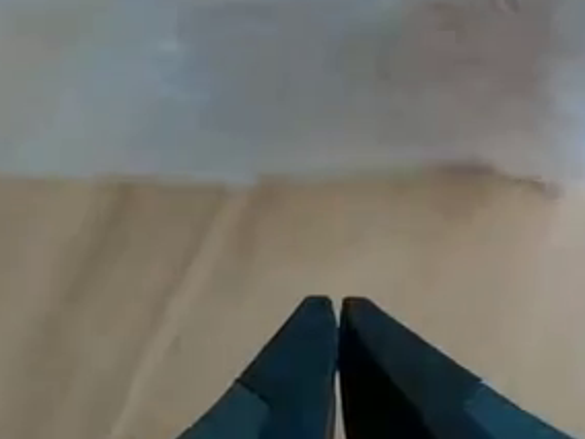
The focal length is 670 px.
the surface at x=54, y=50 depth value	19.0 cm
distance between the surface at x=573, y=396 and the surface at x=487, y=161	6.4 cm
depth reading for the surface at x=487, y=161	18.0 cm
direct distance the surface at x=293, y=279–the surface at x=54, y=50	9.5 cm
